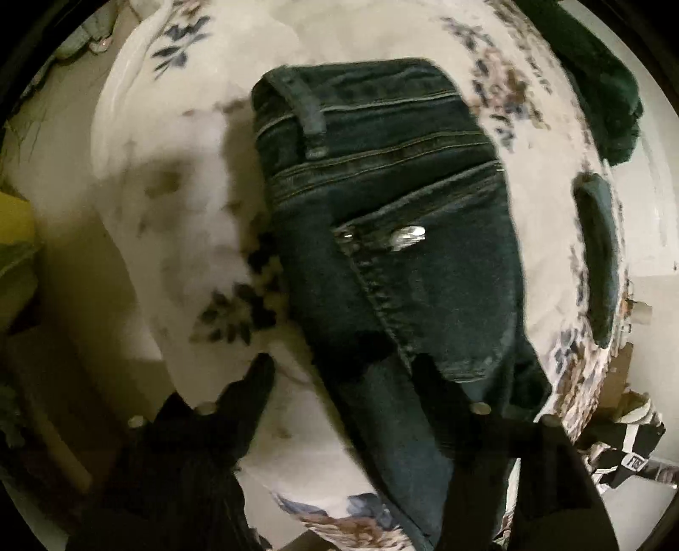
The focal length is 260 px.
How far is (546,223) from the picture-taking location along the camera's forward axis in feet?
0.87

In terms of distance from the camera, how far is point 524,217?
24.9cm

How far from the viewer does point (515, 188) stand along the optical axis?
24.1 cm

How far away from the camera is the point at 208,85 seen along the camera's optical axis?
0.16 metres

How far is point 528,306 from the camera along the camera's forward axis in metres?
0.27

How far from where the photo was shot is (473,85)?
217 mm

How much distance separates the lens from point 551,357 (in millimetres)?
303

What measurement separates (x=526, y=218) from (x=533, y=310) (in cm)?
12.0

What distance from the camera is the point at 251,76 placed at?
0.538 ft

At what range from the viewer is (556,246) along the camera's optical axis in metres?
0.28

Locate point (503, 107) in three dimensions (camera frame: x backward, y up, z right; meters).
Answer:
(-0.234, 0.246, 0.218)

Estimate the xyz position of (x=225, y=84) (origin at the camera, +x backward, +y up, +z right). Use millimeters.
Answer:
(-161, 185, -104)

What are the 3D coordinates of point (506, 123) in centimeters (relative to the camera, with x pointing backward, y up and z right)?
(-23.5, 21.6, 21.4)

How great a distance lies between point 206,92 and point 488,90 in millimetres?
333
